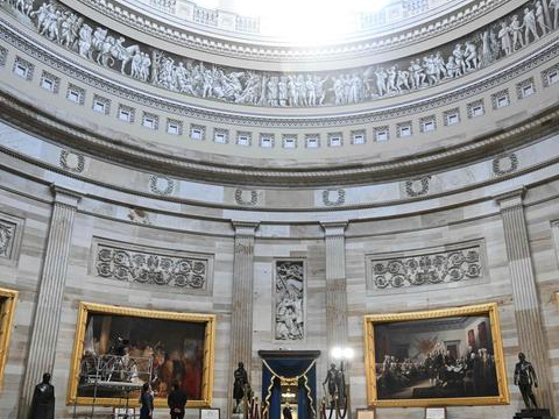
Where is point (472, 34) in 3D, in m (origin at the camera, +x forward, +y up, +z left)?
(22.20, 6.87, -7.55)

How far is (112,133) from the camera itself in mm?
20974

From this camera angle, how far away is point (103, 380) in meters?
18.4

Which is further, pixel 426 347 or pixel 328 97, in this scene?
pixel 328 97

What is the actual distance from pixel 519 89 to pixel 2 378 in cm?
1915

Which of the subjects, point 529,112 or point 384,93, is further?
point 384,93

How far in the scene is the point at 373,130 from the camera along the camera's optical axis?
2318cm

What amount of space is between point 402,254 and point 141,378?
1001 centimetres

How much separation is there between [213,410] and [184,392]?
1.20 m

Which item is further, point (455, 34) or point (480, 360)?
point (455, 34)

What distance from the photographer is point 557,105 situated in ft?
59.0

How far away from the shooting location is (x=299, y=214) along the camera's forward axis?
22.5 metres

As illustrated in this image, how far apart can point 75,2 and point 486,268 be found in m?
17.8

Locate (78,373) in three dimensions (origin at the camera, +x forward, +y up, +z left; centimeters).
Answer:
(1812, -508, 622)

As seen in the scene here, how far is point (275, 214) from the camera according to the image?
22.4 meters

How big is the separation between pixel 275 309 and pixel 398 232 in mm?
5392

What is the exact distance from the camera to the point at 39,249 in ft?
61.0

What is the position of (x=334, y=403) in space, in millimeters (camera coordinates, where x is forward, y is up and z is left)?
(18889, -6393, -1828)

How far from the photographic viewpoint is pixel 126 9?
23.1m

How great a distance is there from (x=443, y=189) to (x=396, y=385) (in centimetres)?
718

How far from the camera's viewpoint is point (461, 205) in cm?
2018
